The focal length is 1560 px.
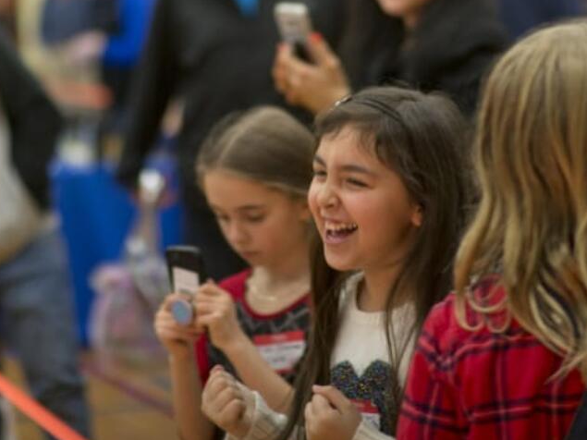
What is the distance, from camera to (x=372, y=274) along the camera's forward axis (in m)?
2.35

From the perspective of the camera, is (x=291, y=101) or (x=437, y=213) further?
(x=291, y=101)

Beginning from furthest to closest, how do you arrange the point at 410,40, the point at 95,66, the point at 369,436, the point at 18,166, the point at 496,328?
the point at 95,66 → the point at 18,166 → the point at 410,40 → the point at 369,436 → the point at 496,328

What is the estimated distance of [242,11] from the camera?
4.38 m

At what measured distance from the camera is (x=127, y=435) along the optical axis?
5380 mm

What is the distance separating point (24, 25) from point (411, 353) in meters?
15.5

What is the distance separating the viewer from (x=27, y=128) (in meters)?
4.31

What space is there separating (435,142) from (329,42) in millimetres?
2047

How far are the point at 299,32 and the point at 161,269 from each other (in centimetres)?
233

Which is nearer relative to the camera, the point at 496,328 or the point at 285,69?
the point at 496,328

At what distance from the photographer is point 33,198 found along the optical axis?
4333 mm

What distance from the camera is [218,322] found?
2490mm

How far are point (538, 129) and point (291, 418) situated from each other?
0.77 m

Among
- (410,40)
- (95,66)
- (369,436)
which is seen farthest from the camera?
(95,66)

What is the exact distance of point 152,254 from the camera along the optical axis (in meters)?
6.67

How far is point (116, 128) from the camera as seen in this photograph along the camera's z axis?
930cm

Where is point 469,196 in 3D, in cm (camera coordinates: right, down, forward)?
(26, -4, 233)

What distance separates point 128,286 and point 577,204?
168 inches

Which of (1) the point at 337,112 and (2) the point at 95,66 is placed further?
(2) the point at 95,66

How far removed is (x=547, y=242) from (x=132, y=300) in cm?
425

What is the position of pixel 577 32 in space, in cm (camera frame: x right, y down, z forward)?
(34, -22, 183)

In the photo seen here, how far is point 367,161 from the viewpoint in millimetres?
2255

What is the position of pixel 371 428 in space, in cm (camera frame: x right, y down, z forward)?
(11, 29, 217)
